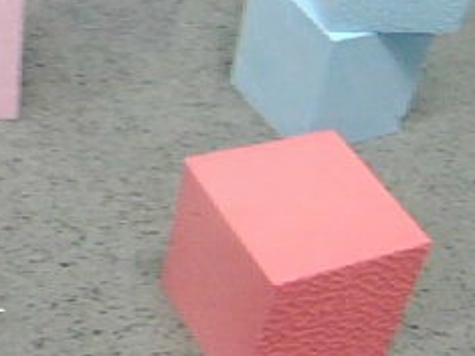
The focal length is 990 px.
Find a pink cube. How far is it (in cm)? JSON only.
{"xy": [294, 255], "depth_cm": 29.9}
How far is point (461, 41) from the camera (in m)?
0.55
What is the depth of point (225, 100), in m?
0.46
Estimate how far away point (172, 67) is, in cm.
46.6
